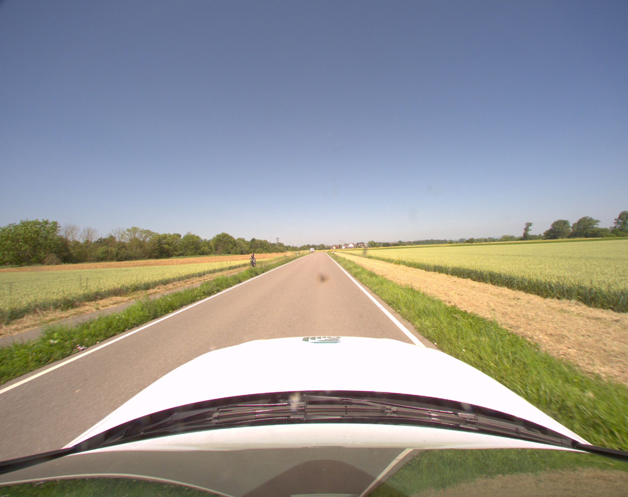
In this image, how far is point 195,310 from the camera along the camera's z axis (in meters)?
6.47

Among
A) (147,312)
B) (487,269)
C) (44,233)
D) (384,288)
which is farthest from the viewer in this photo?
(44,233)

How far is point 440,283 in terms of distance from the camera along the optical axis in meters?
11.5

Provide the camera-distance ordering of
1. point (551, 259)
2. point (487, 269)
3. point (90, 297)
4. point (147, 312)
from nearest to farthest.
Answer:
1. point (147, 312)
2. point (90, 297)
3. point (487, 269)
4. point (551, 259)

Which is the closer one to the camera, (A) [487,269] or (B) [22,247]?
(A) [487,269]

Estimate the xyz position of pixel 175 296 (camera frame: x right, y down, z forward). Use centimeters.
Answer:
(-434, 149, 711)

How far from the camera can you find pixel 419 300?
5401 mm

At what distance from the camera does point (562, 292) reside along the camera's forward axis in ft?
26.0

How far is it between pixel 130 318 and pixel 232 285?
18.4ft

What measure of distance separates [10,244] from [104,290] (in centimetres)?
9383

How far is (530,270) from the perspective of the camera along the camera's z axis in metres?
11.4

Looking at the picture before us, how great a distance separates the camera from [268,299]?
723 centimetres

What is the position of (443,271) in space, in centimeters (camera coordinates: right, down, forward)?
(832, 158, 1557)

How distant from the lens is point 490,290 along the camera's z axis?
977 cm

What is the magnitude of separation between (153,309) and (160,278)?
995cm

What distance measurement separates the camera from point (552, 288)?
27.3ft

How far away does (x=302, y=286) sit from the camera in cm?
944

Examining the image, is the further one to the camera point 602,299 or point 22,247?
point 22,247

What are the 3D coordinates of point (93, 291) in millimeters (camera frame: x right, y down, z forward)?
(-9427, 1852, 9861)

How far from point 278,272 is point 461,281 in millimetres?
10805

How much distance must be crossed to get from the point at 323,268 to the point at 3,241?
101416mm

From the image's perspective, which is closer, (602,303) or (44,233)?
(602,303)

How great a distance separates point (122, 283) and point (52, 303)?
11.4ft
